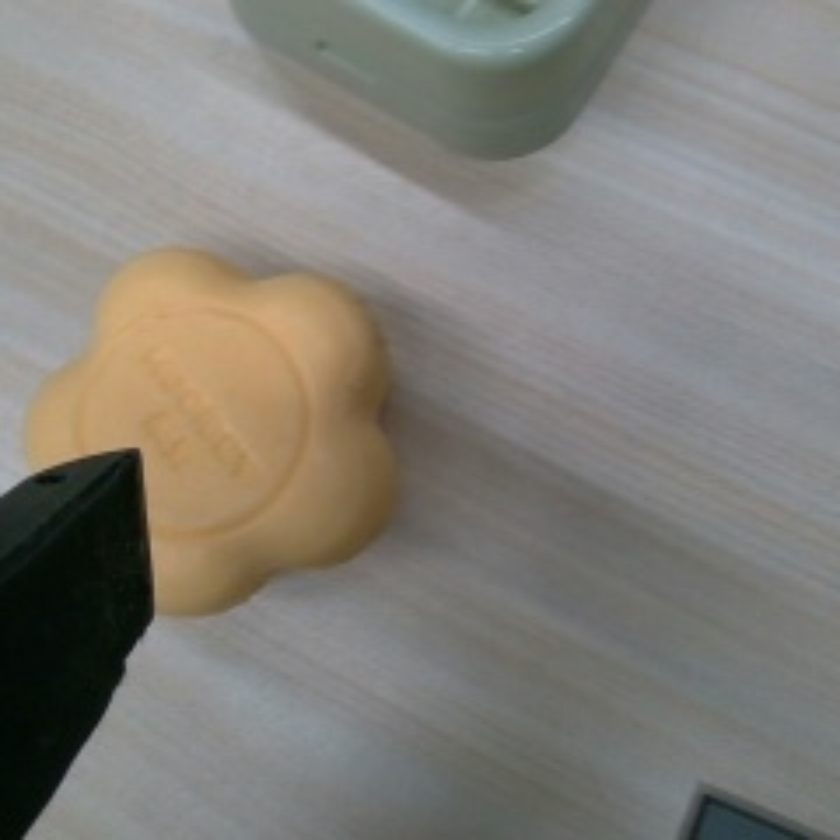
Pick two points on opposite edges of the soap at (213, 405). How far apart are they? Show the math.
Real size ≈ 6.2 cm
Endpoints: (107, 287), (349, 555)
Size in pixels = √((349 − 107)² + (555 − 287)²) = 361 px
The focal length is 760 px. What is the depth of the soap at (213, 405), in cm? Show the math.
Depth = focal length × real size ÷ size in pixels = 760 × 6.2 ÷ 361 = 13.1 cm
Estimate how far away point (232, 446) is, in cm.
12.1
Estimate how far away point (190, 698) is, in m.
0.154
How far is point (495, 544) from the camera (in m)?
0.152
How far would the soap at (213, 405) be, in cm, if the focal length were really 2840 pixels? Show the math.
Depth = focal length × real size ÷ size in pixels = 2840 × 6.2 ÷ 361 = 48.8 cm
